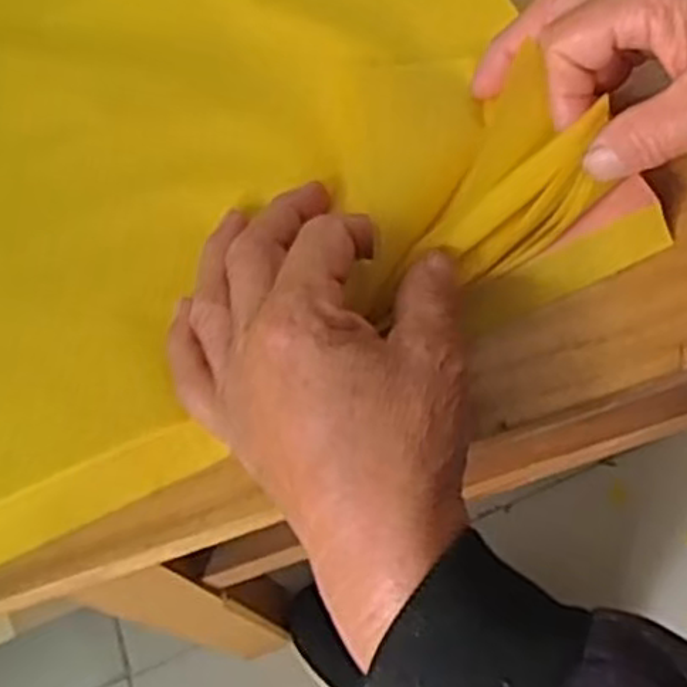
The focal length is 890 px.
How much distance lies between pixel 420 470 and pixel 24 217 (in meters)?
0.196

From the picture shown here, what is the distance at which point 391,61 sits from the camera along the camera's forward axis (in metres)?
0.357

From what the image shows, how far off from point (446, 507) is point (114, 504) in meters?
0.128

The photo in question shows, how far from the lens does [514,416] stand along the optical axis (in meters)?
0.318

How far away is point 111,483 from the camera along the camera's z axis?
32.2 centimetres

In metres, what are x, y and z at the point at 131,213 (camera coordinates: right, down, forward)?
(-0.081, -0.052, 0.351)

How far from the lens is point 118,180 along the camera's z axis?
0.358m

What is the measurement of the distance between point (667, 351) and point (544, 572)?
459 millimetres

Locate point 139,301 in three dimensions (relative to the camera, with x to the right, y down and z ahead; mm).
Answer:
(-74, -17, 337)

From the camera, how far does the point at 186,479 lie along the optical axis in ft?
1.079

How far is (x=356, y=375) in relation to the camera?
264 millimetres

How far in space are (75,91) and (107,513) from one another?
0.175m

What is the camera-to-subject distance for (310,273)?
281 mm

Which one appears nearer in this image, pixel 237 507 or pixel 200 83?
pixel 237 507

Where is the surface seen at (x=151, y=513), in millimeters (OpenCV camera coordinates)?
(-65, 57, 327)

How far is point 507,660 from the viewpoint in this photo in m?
0.237

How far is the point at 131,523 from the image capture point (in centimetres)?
32.6

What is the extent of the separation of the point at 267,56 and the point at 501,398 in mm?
175

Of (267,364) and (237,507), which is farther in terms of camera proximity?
(237,507)

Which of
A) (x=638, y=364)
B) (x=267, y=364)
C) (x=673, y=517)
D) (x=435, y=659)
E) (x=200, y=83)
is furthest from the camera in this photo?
(x=673, y=517)

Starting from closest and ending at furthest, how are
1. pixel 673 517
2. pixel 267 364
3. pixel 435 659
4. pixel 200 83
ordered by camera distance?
pixel 435 659 → pixel 267 364 → pixel 200 83 → pixel 673 517

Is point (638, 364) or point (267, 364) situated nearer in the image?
point (267, 364)
